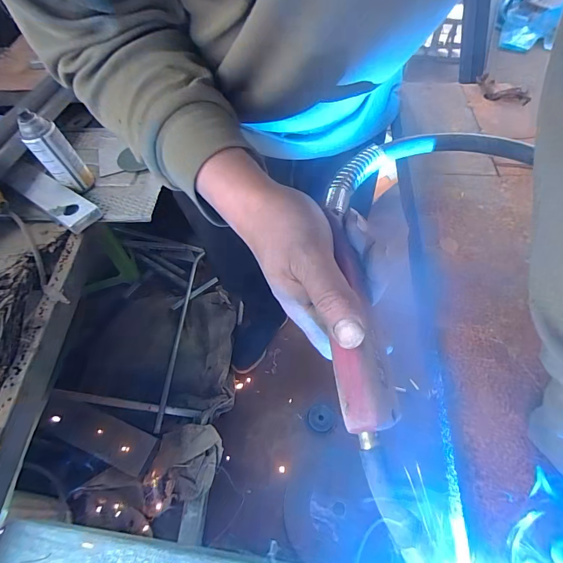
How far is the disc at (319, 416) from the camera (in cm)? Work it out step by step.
Opposite edges: (305, 418), (336, 418)
Actual span ≈ 9.0 cm
Span in pixels = 336 - 305 = 31 px
Focal length ≈ 350 px
Depth = focal length * actual span / span in pixels = 350 * 9.0 / 31 = 101.6 cm
